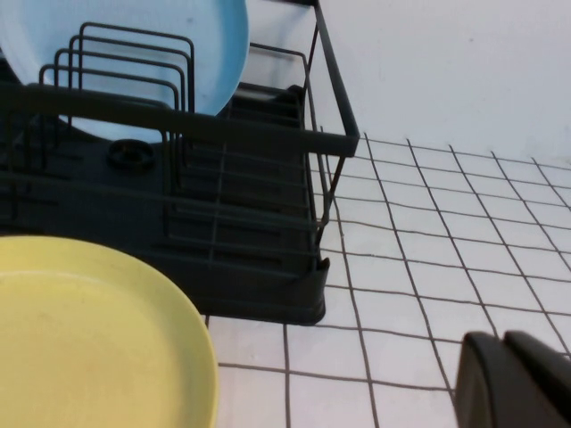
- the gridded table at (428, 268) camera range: 41.2 centimetres
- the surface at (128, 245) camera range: 34.8 centimetres
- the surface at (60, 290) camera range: 30.0 centimetres
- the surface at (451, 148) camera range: 59.0 centimetres
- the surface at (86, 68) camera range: 46.0 centimetres
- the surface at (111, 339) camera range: 28.7 centimetres
